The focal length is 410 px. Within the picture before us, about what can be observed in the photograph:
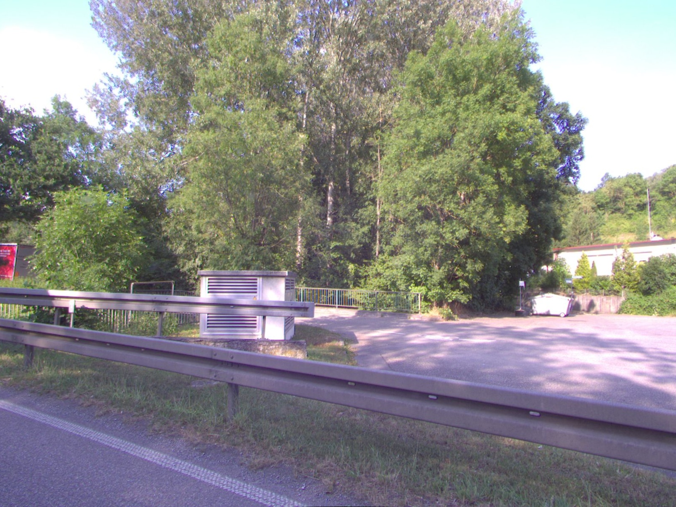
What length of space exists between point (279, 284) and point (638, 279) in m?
42.3

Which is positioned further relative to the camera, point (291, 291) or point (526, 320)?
point (526, 320)

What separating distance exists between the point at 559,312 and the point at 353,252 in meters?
14.2

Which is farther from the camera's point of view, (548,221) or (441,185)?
(548,221)

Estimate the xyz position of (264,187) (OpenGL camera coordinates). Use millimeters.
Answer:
(-2266, 1948, -12880)

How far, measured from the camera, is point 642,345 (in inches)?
513

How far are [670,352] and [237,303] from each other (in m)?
12.2

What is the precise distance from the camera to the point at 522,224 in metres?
21.9

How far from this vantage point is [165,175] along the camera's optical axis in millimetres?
30842

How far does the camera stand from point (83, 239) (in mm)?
14340

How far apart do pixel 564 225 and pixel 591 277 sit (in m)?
24.4

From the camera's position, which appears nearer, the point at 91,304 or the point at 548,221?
the point at 91,304

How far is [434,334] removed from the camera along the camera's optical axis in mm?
15068

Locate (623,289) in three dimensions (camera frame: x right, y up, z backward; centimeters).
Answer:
(2804, -337, -4024)

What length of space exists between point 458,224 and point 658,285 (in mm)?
29937

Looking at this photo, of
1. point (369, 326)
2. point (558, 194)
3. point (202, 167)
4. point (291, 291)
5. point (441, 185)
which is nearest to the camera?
point (291, 291)

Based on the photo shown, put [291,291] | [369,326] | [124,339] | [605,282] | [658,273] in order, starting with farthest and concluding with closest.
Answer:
[605,282] → [658,273] → [369,326] → [291,291] → [124,339]

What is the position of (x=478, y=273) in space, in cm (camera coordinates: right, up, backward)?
(752, -102, -2200)

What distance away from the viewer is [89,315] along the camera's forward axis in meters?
7.98

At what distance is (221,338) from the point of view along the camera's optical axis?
32.3ft

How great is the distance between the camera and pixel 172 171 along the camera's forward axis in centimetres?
3131

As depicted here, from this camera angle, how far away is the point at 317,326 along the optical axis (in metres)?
14.6

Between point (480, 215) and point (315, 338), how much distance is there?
34.4ft
